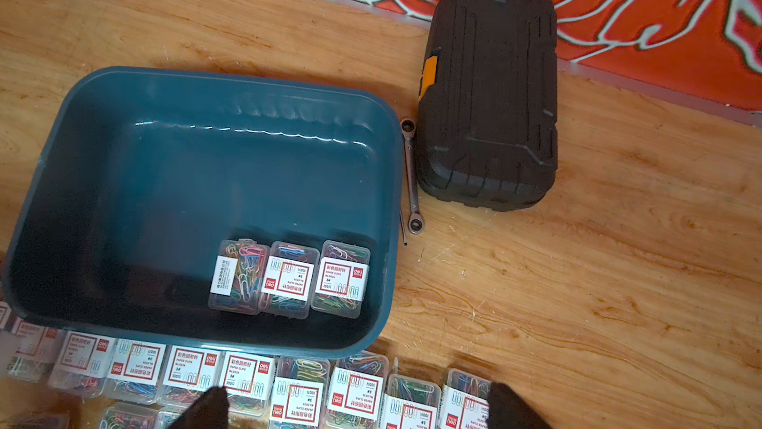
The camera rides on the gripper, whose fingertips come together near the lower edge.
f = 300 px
- lateral and vertical fingertip move to the ribbed black hard case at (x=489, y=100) (millimeters; use signs: + is right and down): 137, -58
- Up or down in image to aim the jaws at the storage box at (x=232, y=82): up
- the storage box sideways distance from gripper (millimeters; positive means right): -139
- gap fingertips the slim metal wrench (millimeters): 302
